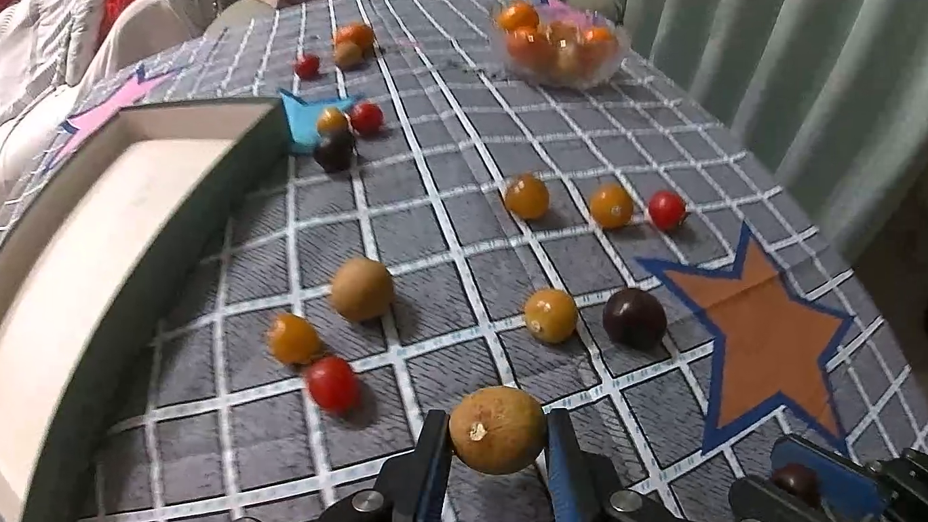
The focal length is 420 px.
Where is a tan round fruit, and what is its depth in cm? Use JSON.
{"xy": [498, 429], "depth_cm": 10.6}
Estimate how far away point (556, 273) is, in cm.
19.7
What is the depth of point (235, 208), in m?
0.203
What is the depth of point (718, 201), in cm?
25.1
